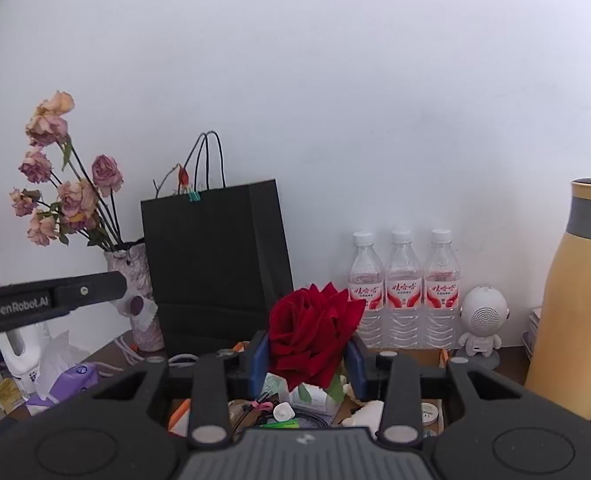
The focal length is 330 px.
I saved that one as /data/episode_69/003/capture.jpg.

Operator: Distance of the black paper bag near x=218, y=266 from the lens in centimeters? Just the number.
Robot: 52.0
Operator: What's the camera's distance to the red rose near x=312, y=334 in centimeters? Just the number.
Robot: 12.5
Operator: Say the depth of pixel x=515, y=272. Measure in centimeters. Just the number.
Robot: 46.5
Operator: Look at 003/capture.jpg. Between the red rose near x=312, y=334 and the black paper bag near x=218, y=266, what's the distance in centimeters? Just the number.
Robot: 41.6
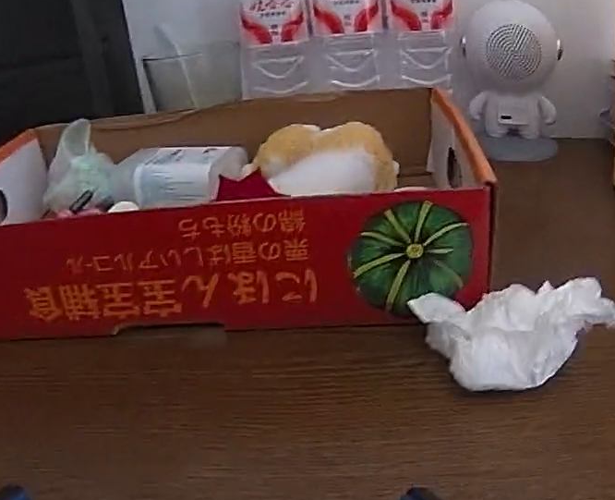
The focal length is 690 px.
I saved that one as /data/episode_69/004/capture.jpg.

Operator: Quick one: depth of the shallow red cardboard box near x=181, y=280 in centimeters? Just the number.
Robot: 33.0
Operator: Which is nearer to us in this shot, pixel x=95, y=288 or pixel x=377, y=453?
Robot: pixel x=377, y=453
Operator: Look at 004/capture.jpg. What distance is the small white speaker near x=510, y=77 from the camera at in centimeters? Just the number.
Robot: 54.1
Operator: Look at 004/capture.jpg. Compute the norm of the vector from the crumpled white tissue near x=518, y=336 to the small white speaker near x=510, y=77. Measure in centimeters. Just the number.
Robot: 33.3
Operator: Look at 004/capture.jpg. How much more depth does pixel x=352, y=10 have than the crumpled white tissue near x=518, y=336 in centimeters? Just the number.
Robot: 27.2
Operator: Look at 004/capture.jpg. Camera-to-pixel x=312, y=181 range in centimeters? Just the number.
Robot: 40.5
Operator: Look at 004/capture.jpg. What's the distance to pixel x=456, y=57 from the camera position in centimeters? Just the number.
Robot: 56.4
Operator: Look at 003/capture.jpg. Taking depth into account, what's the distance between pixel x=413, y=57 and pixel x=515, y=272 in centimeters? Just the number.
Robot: 40.0
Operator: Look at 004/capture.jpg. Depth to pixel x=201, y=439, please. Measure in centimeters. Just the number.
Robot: 27.0
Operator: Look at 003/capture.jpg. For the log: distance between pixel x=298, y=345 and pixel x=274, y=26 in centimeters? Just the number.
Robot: 58.2
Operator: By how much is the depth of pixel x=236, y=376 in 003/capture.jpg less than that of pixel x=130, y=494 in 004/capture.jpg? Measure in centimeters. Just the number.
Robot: 15.3
